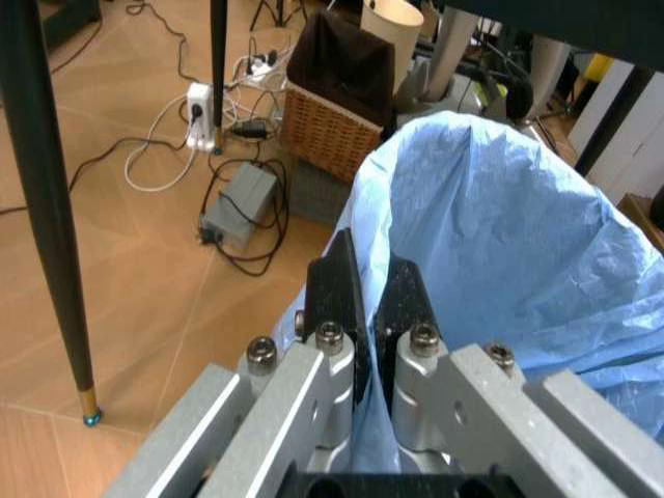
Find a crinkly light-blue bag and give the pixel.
498,239
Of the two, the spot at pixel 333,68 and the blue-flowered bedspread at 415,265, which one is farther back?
I don't see any blue-flowered bedspread in this image.
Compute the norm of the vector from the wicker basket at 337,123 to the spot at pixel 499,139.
approximately 32.6 in
